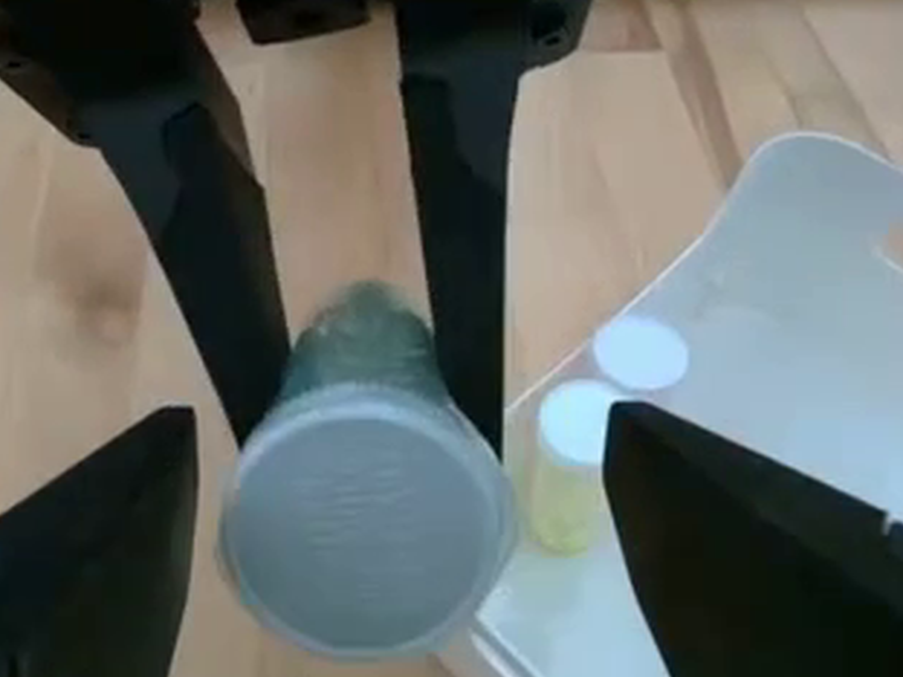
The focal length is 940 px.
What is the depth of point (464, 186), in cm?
11.7
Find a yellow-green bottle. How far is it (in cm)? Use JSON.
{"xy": [568, 481], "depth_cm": 26.1}
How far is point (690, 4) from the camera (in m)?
0.473
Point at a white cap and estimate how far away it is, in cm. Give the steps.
Pixel: (363, 516)
Edge pixels: (241, 459), (492, 584)
Span in the image = sqrt((492 - 241)^2 + (584 - 459)^2) = 280 px
Physical span: about 2.8 cm
Depth = focal length * physical span / span in the image = 940 * 2.8 / 280 = 9.4 cm
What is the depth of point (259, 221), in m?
0.137
